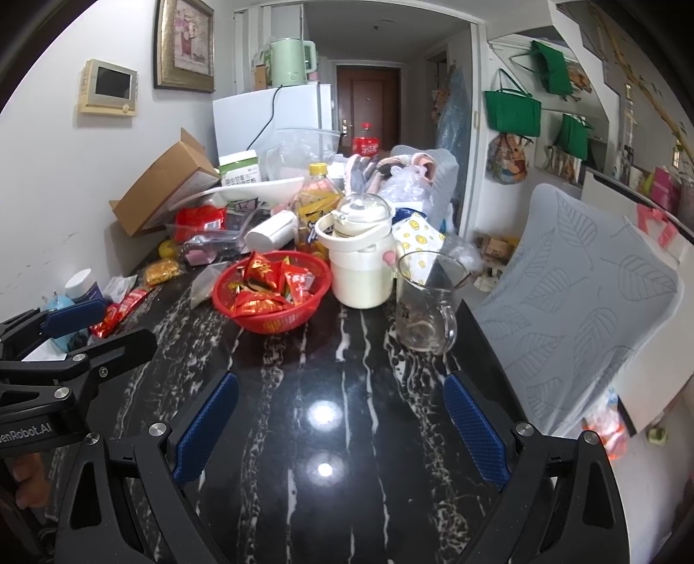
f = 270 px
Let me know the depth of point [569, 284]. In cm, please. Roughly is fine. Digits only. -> 40
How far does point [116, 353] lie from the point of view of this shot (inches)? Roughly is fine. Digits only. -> 4
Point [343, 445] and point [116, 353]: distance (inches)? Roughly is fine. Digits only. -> 9
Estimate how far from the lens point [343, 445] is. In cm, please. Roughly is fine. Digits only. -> 24
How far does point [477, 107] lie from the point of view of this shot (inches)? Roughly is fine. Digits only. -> 53
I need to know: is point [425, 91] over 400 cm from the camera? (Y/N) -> N
